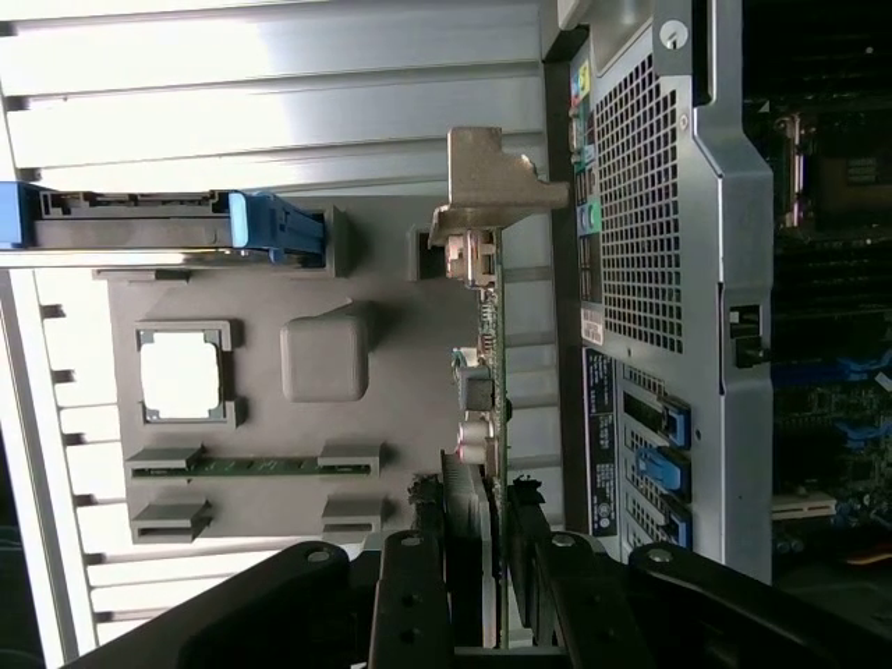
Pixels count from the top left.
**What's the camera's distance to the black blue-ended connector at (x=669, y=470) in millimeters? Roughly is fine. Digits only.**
206

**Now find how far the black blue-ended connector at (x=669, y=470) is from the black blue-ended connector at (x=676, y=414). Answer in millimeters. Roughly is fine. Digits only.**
24

